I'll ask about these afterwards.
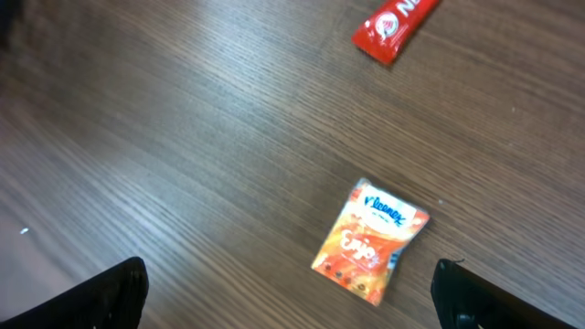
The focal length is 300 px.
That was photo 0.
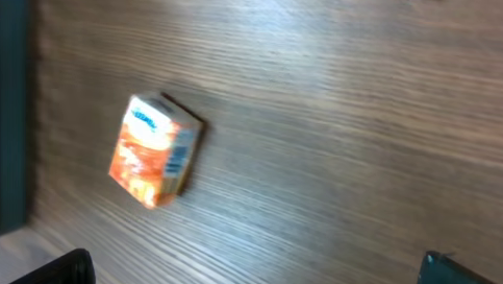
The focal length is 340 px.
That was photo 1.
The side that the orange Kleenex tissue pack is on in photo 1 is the left.
